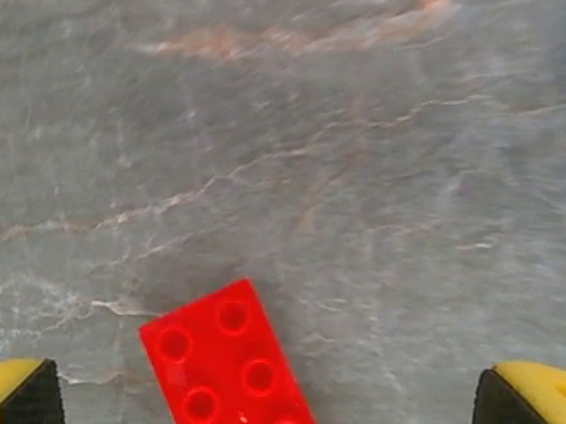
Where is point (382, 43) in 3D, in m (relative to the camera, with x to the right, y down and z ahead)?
(0.031, -0.054, 0.211)

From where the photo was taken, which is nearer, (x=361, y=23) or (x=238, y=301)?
(x=238, y=301)

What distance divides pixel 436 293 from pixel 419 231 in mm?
18

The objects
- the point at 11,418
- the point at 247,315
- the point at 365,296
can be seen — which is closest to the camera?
the point at 11,418

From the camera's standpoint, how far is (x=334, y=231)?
0.659 ft

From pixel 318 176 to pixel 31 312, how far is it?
0.091 meters

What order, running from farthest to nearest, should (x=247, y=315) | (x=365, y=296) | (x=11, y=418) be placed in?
(x=365, y=296) > (x=247, y=315) > (x=11, y=418)

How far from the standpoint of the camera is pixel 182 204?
199mm

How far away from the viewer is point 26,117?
19.9 cm

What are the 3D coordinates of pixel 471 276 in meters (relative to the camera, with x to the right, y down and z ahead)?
(0.055, 0.018, 0.202)

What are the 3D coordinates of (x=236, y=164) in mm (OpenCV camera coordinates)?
(-14, -14, 202)

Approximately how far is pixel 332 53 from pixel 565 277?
0.317ft

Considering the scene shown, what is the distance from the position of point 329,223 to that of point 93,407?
84mm

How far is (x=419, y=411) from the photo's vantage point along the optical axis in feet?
0.640

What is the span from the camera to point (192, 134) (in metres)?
0.202

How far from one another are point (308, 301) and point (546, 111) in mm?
95

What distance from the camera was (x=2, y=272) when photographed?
0.192 m

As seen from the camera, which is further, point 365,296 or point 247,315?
point 365,296

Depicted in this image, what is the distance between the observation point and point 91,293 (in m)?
0.193

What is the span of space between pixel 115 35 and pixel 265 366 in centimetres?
11.0

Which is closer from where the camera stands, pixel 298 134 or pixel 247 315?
pixel 247 315

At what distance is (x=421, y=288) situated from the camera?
7.88 inches

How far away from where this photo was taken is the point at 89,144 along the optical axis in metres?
0.200
